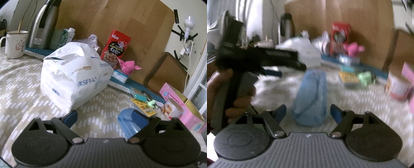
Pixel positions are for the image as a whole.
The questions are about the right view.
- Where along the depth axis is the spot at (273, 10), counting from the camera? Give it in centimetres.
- Looks like 63.2 centimetres.
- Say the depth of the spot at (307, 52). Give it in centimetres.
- I'd say 29.7 centimetres.
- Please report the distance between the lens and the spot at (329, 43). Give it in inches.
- About 18.6 inches from the camera.
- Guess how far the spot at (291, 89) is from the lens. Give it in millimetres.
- Somewhere near 218 millimetres.
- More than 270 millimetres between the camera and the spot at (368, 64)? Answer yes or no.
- yes
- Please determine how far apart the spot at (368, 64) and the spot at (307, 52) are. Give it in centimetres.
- Roughly 38.4 centimetres.
